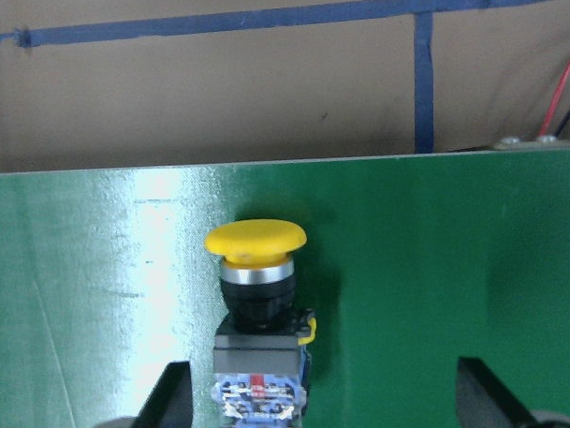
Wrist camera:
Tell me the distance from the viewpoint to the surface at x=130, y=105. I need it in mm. Roughly 264 mm from the viewpoint.
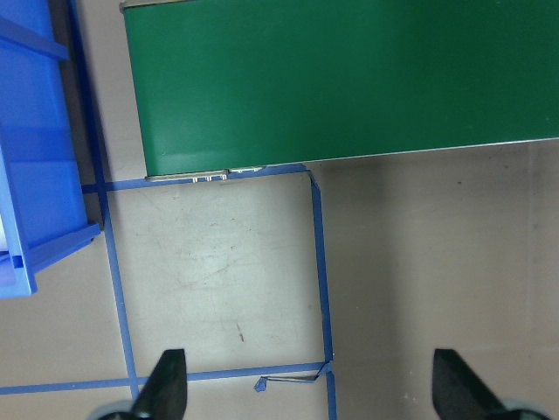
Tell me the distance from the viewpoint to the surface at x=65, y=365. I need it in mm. Roughly 486 mm from the viewpoint.
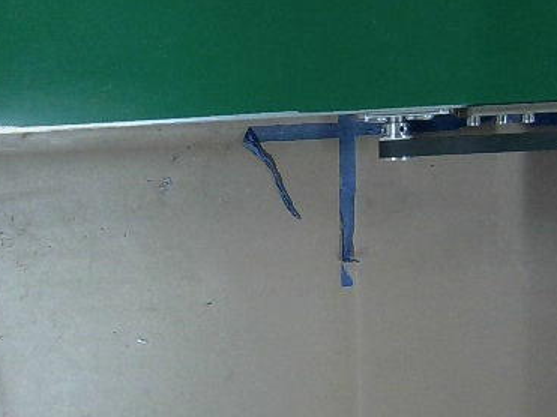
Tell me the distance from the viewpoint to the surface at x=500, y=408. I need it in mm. Roughly 464 mm from the viewpoint.
